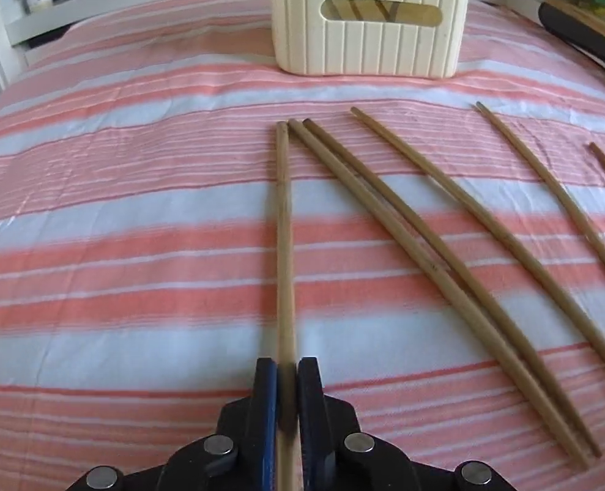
true distance pixel (440, 312) to pixel (25, 468) - 0.17m
camera-to-pixel (372, 150) distance - 0.21m
pixel (149, 87) depth from viewpoint - 0.27m
farther of pixel (97, 172) and pixel (25, 468) - pixel (97, 172)
depth reading for pixel (440, 312) - 0.14m
pixel (26, 480) range from camera - 0.09m
pixel (109, 470) range from camera - 0.06m
